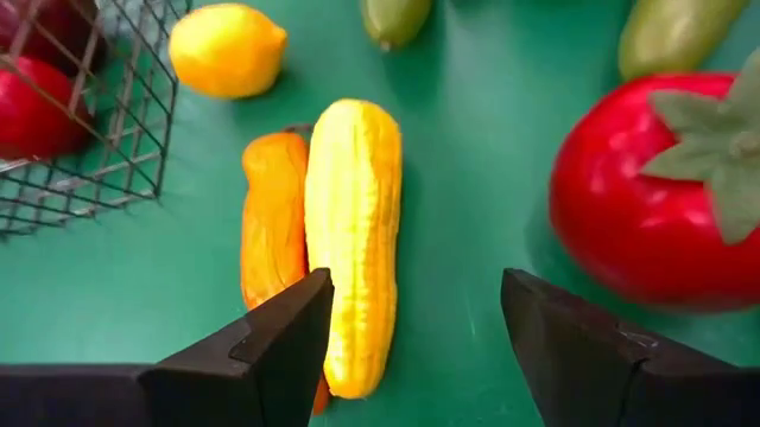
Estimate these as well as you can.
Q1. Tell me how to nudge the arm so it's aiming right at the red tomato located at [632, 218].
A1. Right 5.3 cm; up 2.2 cm

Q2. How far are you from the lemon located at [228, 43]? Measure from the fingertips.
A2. Approximately 17.5 cm

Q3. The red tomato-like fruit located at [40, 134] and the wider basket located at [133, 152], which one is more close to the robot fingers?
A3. The wider basket

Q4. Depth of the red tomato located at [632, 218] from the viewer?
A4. Approximately 9.7 cm

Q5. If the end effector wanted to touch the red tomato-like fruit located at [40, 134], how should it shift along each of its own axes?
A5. Left 22.6 cm; up 2.3 cm; forward 14.6 cm

